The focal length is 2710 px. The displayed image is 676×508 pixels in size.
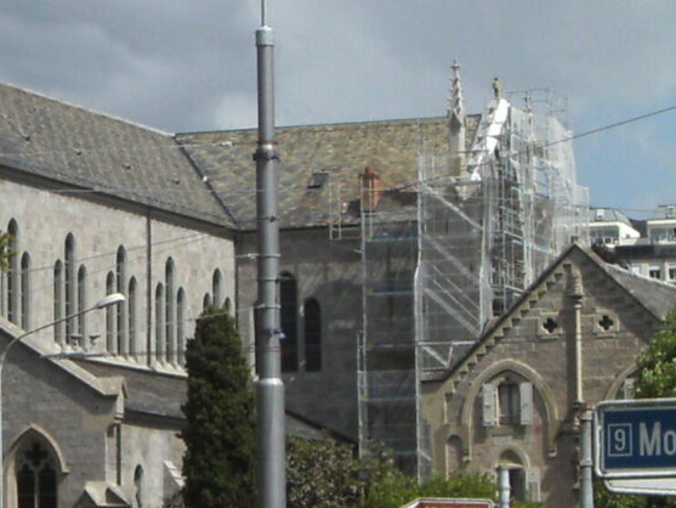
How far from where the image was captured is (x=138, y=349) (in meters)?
79.2

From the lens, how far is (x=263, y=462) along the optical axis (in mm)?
23777

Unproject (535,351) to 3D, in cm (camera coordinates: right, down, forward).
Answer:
(570, 283, 7903)

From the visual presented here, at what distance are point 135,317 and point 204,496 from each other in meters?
24.3

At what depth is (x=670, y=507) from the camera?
63.8m

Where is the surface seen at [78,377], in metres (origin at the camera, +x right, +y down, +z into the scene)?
(-6.62, 3.14, 68.87)

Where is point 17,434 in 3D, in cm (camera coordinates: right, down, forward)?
(-826, 466, 6961)

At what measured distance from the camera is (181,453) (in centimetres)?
7474

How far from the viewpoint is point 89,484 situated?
68.4 metres

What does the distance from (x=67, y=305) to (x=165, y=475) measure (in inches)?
248

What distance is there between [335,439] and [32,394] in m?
12.8

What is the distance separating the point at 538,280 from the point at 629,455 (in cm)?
6765

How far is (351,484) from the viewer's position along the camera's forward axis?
70.6 m

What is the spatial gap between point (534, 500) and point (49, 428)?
1269 cm

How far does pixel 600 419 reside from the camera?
1155 cm

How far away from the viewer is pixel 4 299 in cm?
7258

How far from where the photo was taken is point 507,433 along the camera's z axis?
79.0 meters
